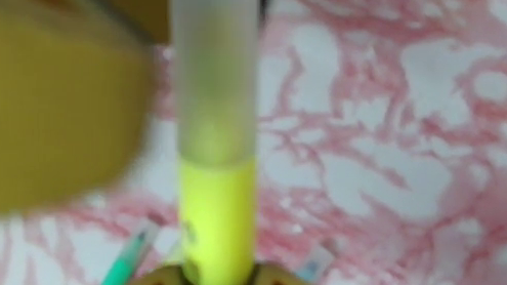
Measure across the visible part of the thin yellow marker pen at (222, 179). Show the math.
Real size ≈ 1.3 cm
Edges: (180, 179), (255, 179)
Size in the image = 255 - 180 = 75 px
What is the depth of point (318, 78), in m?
0.308
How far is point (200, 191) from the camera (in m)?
0.074
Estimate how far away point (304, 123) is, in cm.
29.3
